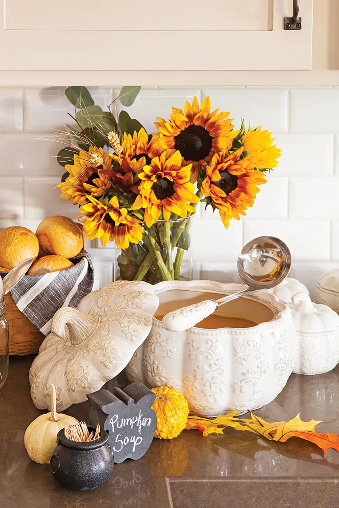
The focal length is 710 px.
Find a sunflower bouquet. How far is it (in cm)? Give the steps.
Position in the image: (158, 178)
Opposite edges: (58, 185), (275, 165)
Size in pixels = √((275 - 58)² + (185 - 165)²) = 218 px
Real size ≈ 35.5 cm
Depth = focal length · real size / size in pixels = 710 · 35.5 / 218 = 115.6 cm
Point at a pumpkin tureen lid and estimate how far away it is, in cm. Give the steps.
Position in the image: (92, 342)
Opposite edges: (33, 401), (150, 284)
Size in pixels = √((150 - 33)² + (401 - 284)²) = 165 px
Real size ≈ 24.1 cm
Depth = focal length · real size / size in pixels = 710 · 24.1 / 165 = 103.7 cm
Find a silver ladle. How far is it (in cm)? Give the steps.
Position in the image: (251, 271)
Opposite edges: (168, 329), (287, 247)
Size in pixels = √((287 - 168)² + (329 - 247)²) = 145 px
Real size ≈ 24.3 cm
Depth = focal length · real size / size in pixels = 710 · 24.3 / 145 = 119.0 cm
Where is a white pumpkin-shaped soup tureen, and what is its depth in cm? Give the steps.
Position in the image: (218, 349)
Opposite edges: (136, 350), (294, 349)
Size in pixels = √((294 - 136)² + (350 - 349)²) = 158 px
Real size ≈ 23.1 cm
Depth = focal length · real size / size in pixels = 710 · 23.1 / 158 = 103.8 cm
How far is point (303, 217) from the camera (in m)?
1.438
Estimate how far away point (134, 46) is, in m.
1.090
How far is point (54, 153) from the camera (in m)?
1.399
